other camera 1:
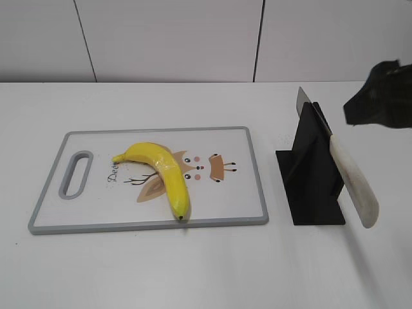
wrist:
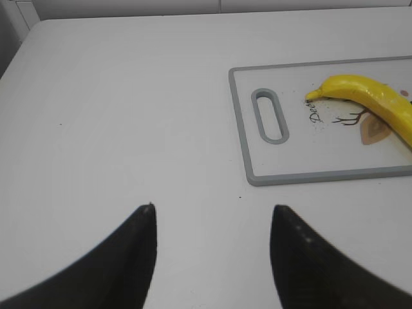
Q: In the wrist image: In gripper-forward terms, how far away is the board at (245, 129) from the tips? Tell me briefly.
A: 32.3cm along the approach axis.
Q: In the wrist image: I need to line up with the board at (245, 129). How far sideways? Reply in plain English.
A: 4.8cm to the right to line up with the board at (245, 129).
